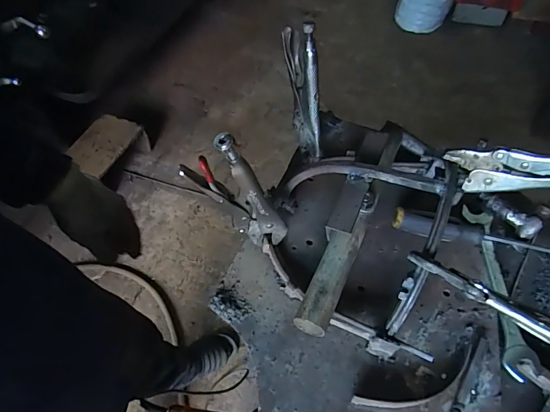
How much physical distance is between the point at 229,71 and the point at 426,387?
1932 mm

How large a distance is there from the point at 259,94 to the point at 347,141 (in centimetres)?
146.5

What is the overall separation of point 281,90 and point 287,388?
5.763ft

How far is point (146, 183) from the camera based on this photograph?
5.299ft

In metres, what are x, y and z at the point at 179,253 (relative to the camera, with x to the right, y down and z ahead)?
(-0.332, 0.166, 1.418)

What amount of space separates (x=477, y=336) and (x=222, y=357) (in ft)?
2.887

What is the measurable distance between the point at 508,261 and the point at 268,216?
1.055 ft

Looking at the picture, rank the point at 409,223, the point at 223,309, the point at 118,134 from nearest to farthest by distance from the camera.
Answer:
the point at 223,309
the point at 409,223
the point at 118,134

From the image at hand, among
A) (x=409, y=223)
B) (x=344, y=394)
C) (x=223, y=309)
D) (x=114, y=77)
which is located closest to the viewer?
(x=344, y=394)

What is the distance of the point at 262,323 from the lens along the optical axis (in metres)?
0.413

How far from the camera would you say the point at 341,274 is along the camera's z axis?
15.86 inches

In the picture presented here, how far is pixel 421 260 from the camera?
1.122ft

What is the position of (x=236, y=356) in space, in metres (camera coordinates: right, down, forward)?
(-0.115, 0.448, 1.199)

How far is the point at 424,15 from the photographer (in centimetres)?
225.8

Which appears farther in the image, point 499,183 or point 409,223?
point 409,223

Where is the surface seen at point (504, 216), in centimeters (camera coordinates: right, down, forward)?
(28.9, 1.3, 50.0)

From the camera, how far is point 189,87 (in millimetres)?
1938

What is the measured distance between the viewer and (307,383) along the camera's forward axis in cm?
38.0

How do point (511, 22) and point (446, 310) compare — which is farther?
point (511, 22)

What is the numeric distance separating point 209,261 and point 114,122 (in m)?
0.687

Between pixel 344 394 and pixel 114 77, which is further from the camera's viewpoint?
pixel 114 77

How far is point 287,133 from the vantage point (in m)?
1.790

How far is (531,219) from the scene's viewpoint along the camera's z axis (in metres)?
0.486
